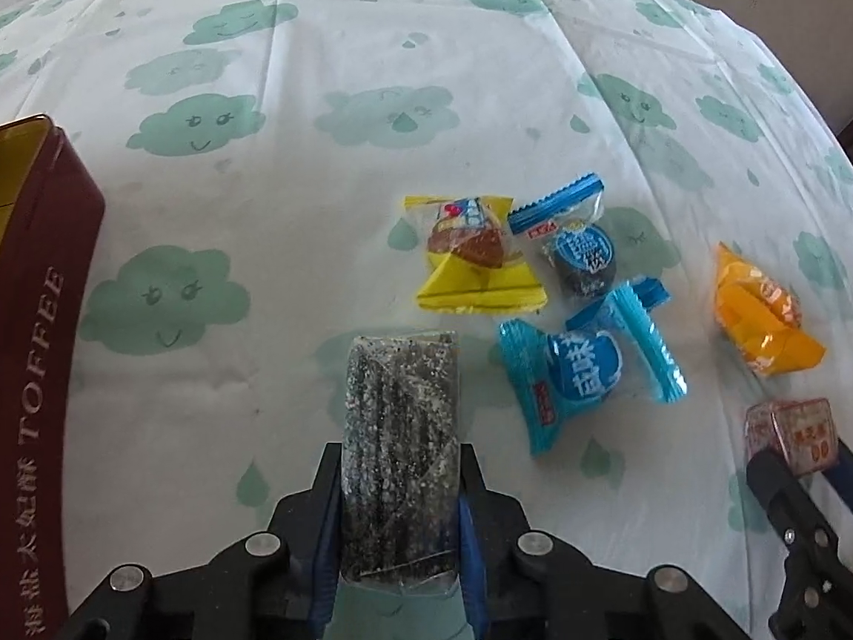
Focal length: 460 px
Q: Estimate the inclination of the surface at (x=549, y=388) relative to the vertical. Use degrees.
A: 28
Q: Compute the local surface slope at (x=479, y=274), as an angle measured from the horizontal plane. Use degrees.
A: 23
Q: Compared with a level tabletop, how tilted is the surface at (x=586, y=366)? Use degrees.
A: 28
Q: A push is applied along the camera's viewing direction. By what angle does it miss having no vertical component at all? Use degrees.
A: 65
